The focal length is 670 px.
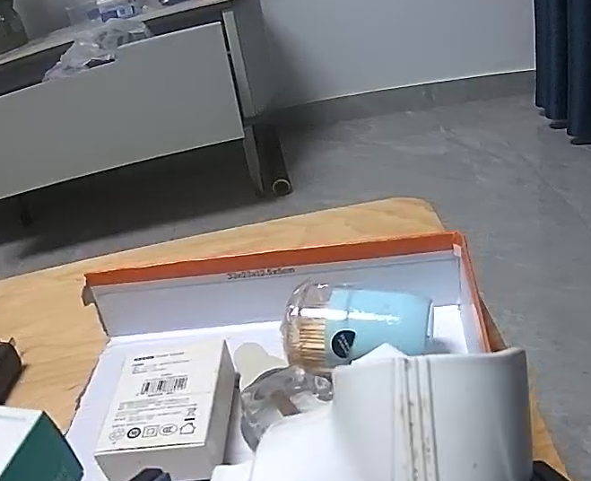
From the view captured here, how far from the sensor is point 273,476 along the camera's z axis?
0.112 meters

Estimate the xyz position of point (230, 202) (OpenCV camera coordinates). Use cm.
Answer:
(-14.1, -8.4, 146.3)

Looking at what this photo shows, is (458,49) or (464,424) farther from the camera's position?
(458,49)

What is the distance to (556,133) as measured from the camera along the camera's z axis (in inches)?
59.85

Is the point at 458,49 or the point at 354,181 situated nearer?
the point at 354,181

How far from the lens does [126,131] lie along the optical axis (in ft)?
4.058

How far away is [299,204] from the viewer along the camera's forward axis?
4.599 ft

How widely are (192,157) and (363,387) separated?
165.3 centimetres

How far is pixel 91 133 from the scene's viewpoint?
1.231 meters

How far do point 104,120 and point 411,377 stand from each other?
3.963ft

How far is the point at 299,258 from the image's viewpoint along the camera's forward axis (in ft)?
1.225

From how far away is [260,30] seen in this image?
1.408 m

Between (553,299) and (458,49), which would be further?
(458,49)

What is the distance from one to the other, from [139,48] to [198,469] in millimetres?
1014

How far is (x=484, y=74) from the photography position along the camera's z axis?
68.54 inches

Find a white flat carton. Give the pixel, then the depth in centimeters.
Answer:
[166,412], 30.6 centimeters

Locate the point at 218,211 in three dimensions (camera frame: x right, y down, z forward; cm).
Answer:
(-16.6, -6.4, 143.9)

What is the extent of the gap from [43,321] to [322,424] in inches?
15.31
